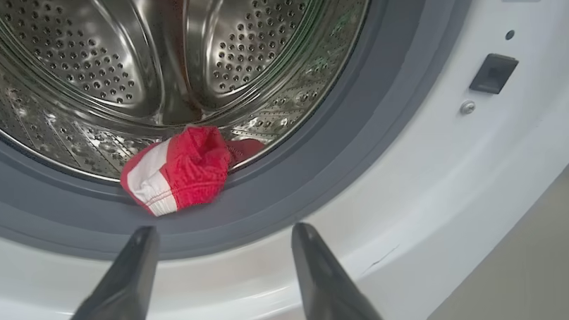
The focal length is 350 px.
> Can you measure the spot at pixel x=371, y=197 to the steel drum at pixel x=125, y=38 (inches)?
16.6 inches
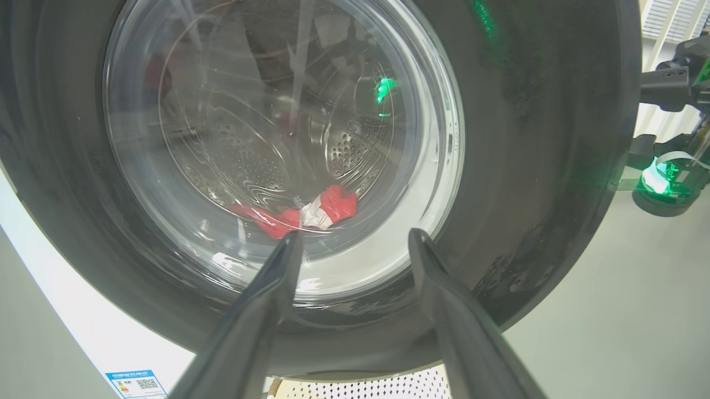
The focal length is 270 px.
> Can you measure the spot at pixel x=79, y=247 to the spot at pixel x=118, y=85 (inches)?
6.5 inches
